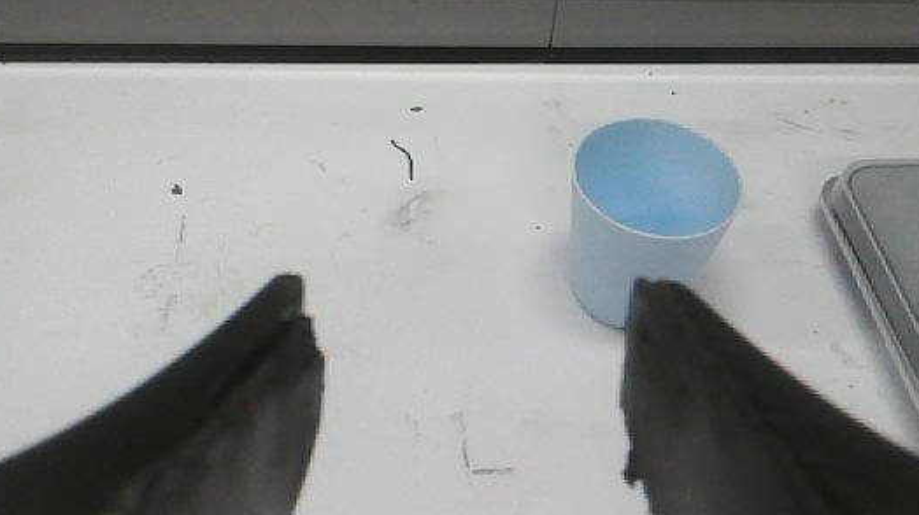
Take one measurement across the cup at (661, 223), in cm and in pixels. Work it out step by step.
True span ≈ 6.9 cm
Endpoints: (572, 223), (728, 223)
Span in the image = 728 - 572 = 156 px
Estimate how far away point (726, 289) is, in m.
0.444
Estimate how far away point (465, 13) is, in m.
0.550
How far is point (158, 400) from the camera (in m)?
0.084
